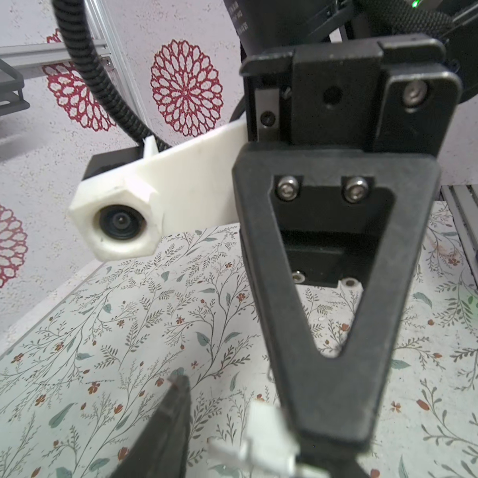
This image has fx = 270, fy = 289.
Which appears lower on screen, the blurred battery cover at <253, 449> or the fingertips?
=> the blurred battery cover at <253, 449>
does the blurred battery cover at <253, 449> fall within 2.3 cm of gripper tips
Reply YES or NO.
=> NO
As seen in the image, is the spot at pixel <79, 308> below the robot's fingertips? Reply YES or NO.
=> NO
